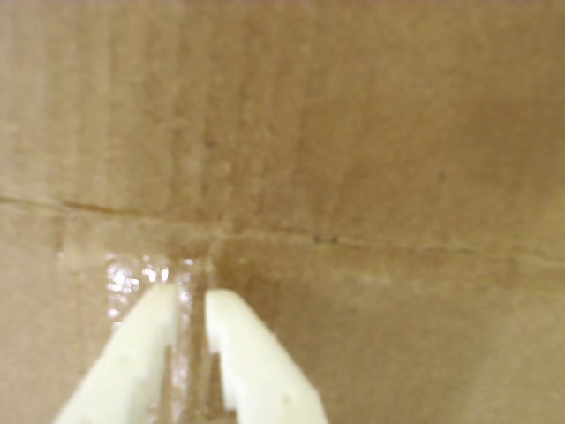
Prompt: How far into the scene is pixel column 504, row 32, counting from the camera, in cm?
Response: 7.5 centimetres

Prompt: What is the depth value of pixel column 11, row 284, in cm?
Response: 7.7 centimetres

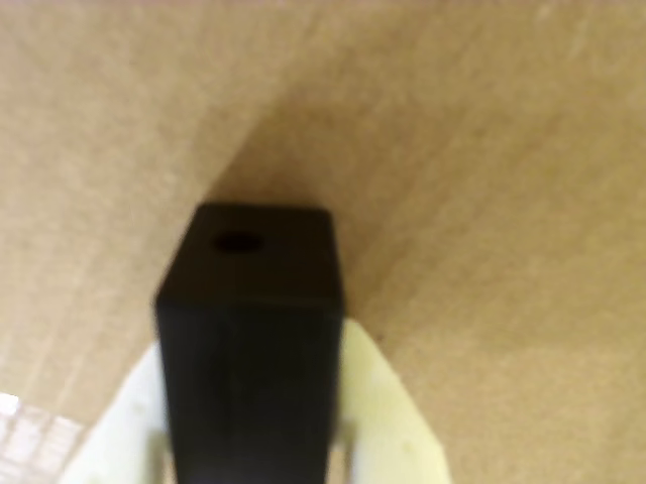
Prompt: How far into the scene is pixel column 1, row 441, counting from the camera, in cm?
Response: 9.5 centimetres

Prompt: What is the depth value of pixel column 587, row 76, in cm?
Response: 7.2 centimetres

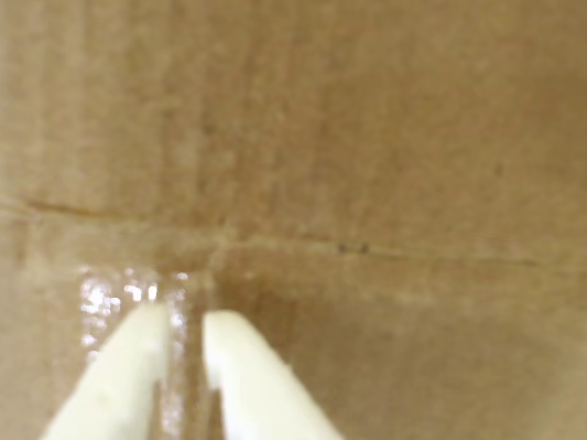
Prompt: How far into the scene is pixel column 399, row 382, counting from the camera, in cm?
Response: 8.2 centimetres

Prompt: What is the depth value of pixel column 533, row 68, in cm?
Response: 7.6 centimetres

